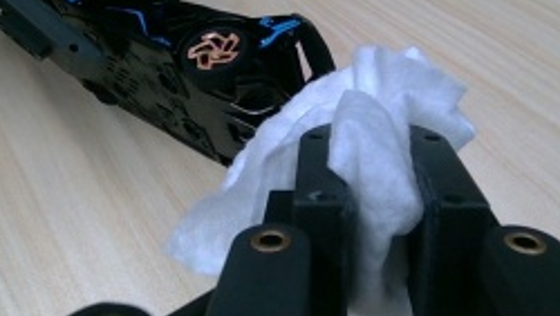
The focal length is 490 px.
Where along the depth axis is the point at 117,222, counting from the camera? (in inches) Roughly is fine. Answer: 8 inches, roughly.
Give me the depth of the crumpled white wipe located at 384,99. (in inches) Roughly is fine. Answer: 4 inches.
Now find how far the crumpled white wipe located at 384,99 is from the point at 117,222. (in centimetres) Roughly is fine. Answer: That's roughly 13 centimetres.
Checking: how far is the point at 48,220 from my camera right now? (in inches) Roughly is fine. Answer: It's roughly 8 inches from the lens.
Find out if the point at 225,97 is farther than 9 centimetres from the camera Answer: Yes.
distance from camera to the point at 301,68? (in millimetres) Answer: It's roughly 155 millimetres from the lens.
